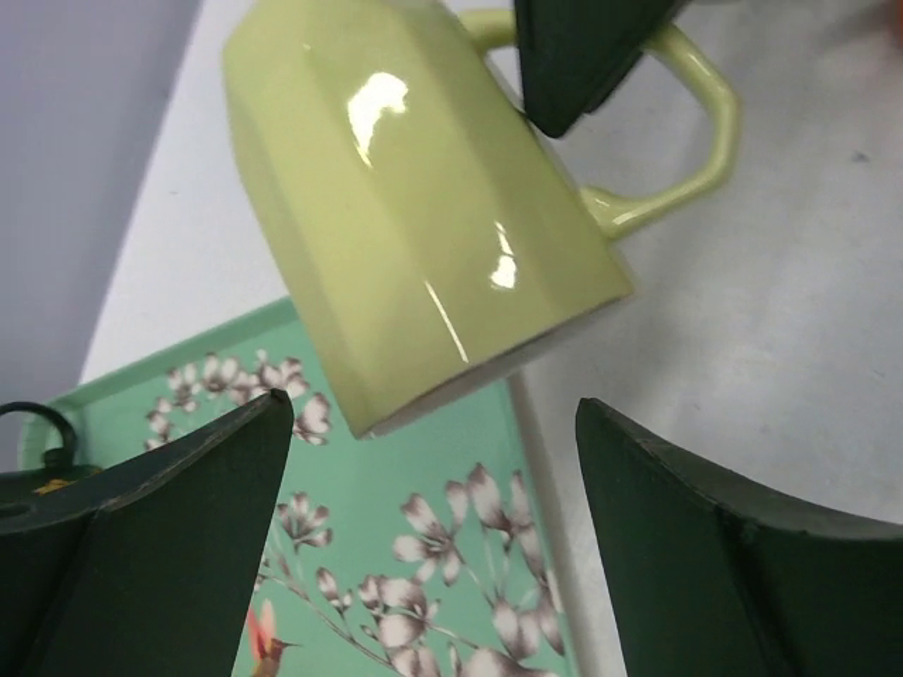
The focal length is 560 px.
The horizontal direction the handle near x=618, y=215 must move in the image to reach the green floral tray near x=405, y=564 is left.
For the handle near x=618, y=215 versus the green floral tray near x=405, y=564 in the camera frame, the vertical direction is up.
toward the handle near x=618, y=215, the camera-relative depth direction for the green floral tray near x=405, y=564: closer
